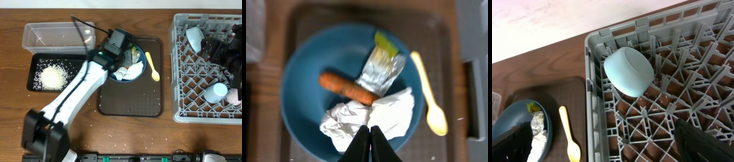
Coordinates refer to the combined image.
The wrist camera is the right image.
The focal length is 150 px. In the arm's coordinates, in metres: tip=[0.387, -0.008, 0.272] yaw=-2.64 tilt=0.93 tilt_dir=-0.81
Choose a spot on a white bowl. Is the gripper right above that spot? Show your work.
White bowl: pixel (628, 71)
Spot straight below the gripper: (639, 147)
Offset right in the image ≈ 0.003 m
Offset up in the image ≈ 0.138 m
Image right, in the arm's axes = (cos(yaw), sin(yaw)) = (cos(-2.64), sin(-2.64)) = (-0.877, -0.481)
Image up, in the arm's axes = (-sin(yaw), cos(yaw)) = (0.481, -0.877)
Move = offset right × image right + offset up × image up = 0.003 × (-0.877, -0.481) + 0.138 × (0.481, -0.877) = (0.064, -0.122) m
Goal = tip + move = (0.387, -0.008) + (0.064, -0.122) = (0.451, -0.130) m
Distance to move = √(0.064² + (-0.122)²) = 0.138 m
Lined up (within 0.02 m)? 0.138 ≥ 0.02, so no
